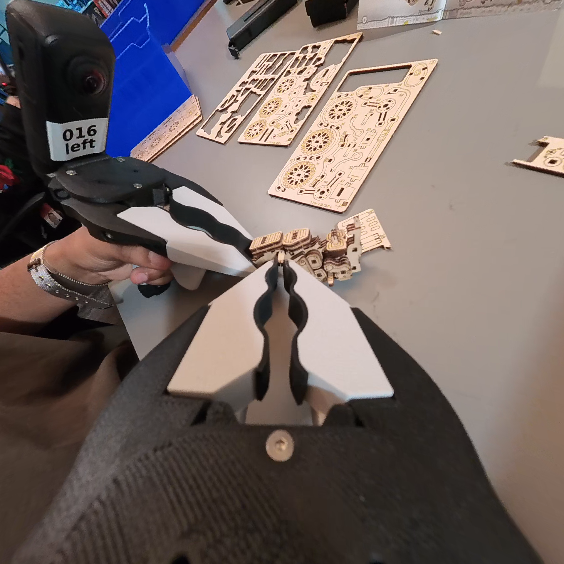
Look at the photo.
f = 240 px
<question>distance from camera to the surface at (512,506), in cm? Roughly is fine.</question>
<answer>Somewhere near 10 centimeters.</answer>
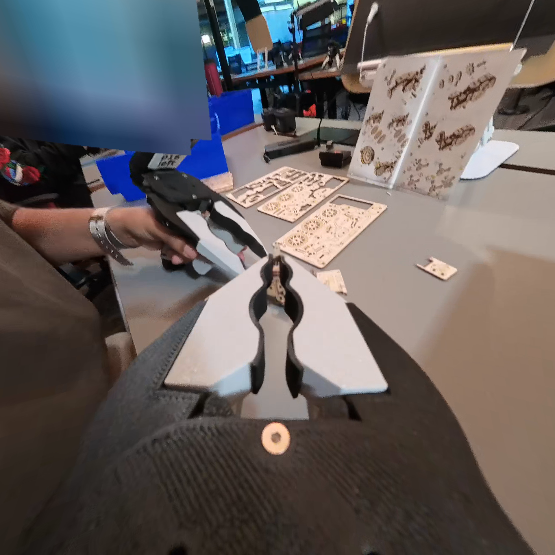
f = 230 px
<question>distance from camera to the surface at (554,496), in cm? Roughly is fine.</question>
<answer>Somewhere near 13 centimeters.</answer>
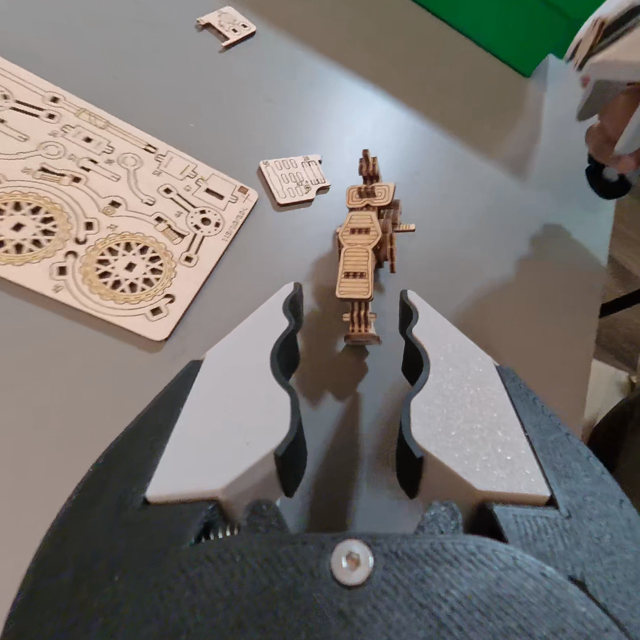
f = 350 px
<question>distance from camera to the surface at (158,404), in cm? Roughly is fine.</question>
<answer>Somewhere near 8 centimeters.</answer>
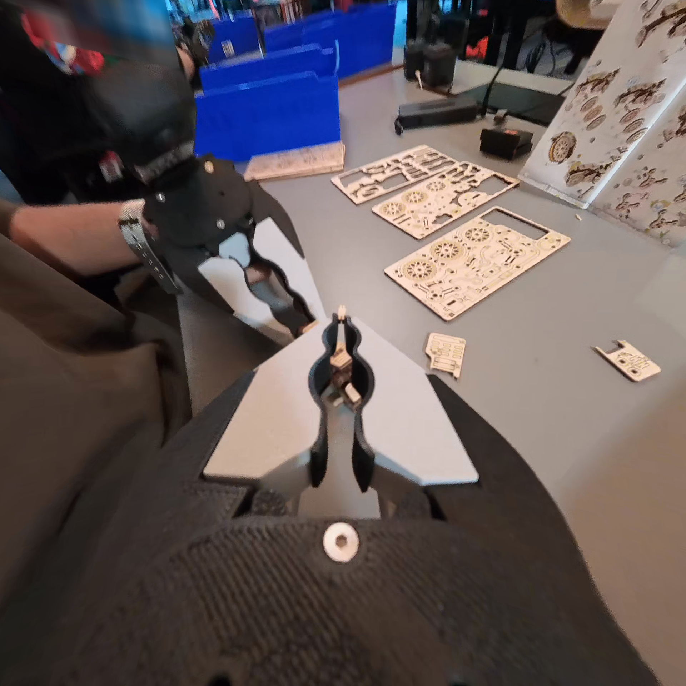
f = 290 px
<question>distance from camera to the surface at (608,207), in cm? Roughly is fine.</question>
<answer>Somewhere near 29 centimeters.</answer>
